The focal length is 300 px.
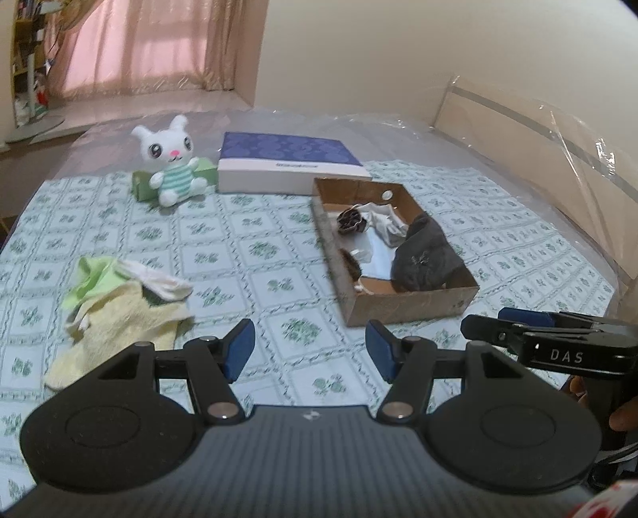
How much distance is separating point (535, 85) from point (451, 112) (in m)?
0.638

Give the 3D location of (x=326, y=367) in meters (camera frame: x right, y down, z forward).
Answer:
(0.019, 0.141, 0.348)

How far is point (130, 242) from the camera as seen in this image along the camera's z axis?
0.454 meters

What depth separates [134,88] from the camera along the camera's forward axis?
1.521 metres

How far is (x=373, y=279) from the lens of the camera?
49.1cm

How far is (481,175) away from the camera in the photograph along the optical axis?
1.147 meters

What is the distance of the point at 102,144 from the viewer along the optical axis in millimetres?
776

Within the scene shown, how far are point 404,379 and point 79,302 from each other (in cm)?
39.5

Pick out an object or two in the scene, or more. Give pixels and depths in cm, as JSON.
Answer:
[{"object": "white plush rabbit", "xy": [172, 167], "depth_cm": 52.7}, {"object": "blue-topped flat box", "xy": [287, 167], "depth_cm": 64.8}, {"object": "small green box", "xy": [207, 169], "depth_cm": 62.5}, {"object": "cardboard box", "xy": [411, 309], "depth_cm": 40.5}, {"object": "white cloth", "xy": [385, 223], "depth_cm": 56.7}, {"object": "dark grey cloth", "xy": [425, 257], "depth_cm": 46.3}]

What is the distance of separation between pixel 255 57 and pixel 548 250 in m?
1.521

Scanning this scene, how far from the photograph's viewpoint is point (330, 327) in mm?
402

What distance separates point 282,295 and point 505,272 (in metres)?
0.502

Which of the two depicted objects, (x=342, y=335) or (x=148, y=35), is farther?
(x=148, y=35)

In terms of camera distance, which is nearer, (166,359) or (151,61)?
(166,359)

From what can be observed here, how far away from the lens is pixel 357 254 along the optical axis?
0.508 meters

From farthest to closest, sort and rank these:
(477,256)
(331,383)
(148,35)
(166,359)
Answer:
(148,35) > (477,256) > (331,383) > (166,359)

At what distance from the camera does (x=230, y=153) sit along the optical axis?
2.181 ft

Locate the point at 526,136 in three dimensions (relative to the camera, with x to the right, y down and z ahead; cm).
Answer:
(115.7, -62.7, 119.6)
